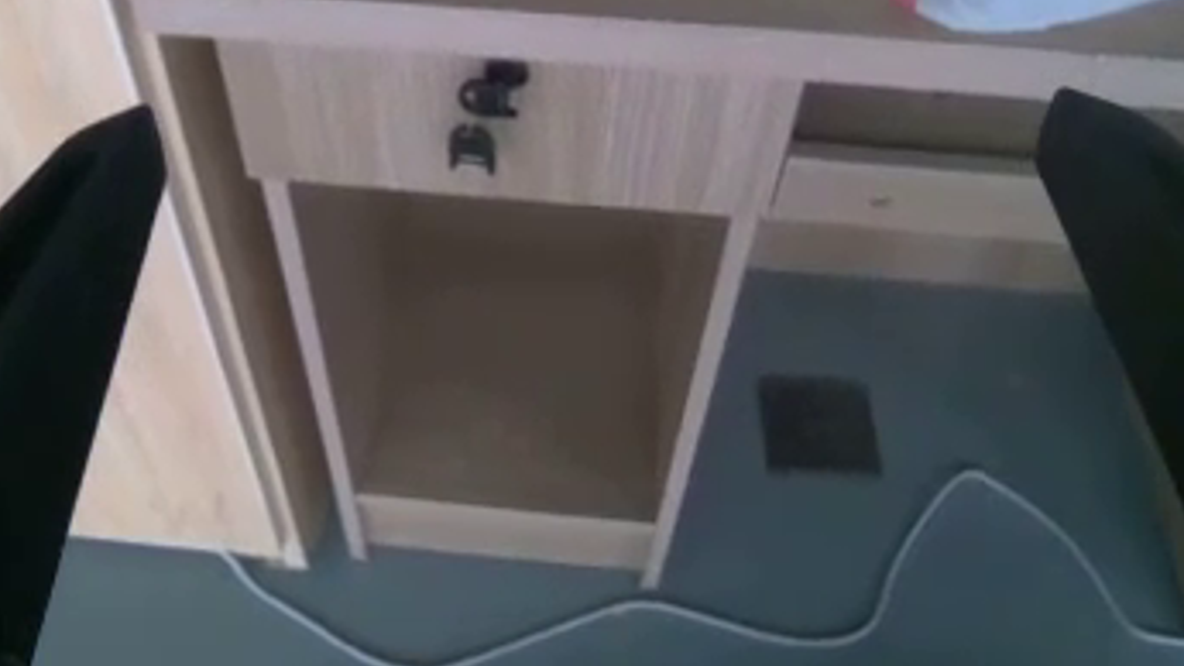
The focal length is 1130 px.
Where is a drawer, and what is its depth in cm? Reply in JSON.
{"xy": [653, 142], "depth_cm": 57.7}
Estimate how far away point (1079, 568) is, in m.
1.024
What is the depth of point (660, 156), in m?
0.583
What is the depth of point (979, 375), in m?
1.141
